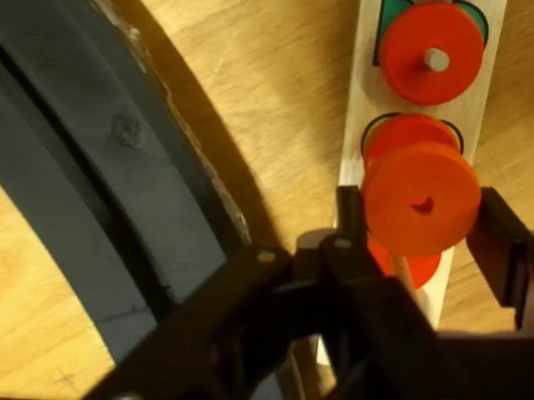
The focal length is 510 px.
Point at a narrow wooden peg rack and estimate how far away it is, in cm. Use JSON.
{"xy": [365, 91], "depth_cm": 19.7}
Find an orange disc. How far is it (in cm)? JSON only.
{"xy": [421, 178], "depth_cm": 15.6}
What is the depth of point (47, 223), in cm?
18.6
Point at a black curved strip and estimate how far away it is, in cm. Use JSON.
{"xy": [107, 109], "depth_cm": 17.0}
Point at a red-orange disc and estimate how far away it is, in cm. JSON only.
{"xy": [413, 84], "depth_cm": 18.5}
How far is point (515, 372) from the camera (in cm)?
8.7
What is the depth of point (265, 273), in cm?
11.1
